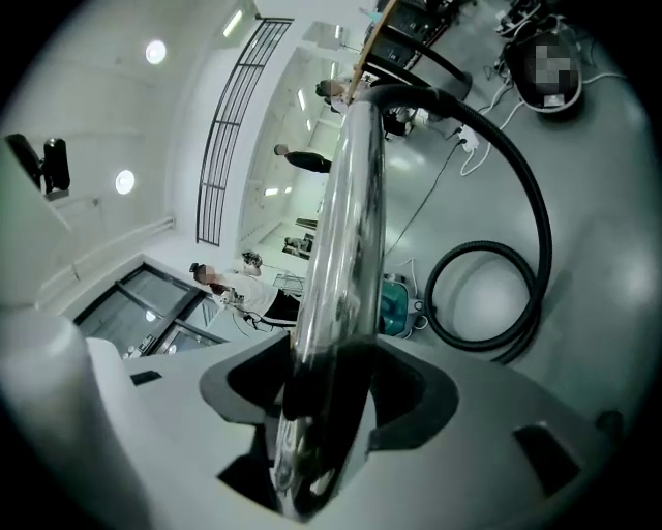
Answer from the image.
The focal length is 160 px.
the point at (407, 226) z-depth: 1.08 meters.
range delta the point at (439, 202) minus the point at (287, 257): -4.15 meters.
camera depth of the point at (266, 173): 3.86 meters.
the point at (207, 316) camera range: 2.58 meters.
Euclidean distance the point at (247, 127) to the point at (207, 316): 3.96 meters.
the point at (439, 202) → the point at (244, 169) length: 3.63 meters.
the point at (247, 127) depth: 2.49 meters.
